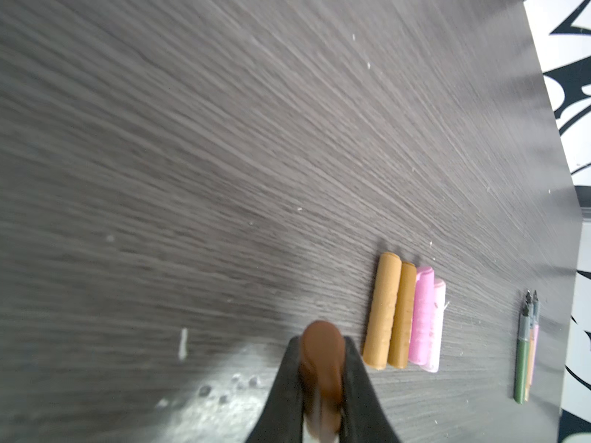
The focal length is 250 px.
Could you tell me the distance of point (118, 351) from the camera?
8.2 cm

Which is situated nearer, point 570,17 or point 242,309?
point 242,309

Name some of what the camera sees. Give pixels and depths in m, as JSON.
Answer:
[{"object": "brown cap", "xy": [322, 356], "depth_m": 0.064}]

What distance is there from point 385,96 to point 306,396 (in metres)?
0.14

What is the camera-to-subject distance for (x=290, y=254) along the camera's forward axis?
0.11 meters

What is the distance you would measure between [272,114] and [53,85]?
0.06m

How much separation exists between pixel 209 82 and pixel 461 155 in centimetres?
19.8

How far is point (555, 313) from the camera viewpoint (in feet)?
1.45

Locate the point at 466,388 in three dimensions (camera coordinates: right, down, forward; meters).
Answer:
(0.164, 0.149, 0.227)

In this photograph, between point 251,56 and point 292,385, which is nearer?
point 292,385

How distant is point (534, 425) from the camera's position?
390 millimetres

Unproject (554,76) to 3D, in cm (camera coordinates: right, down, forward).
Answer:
(40.5, -21.1, 33.9)

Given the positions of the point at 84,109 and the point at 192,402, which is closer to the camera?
the point at 84,109

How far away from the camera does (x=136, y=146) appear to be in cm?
8.0

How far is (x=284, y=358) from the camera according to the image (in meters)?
0.08

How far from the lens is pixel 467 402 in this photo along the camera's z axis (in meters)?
0.23

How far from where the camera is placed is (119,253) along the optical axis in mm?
81

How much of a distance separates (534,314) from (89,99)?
0.49 m
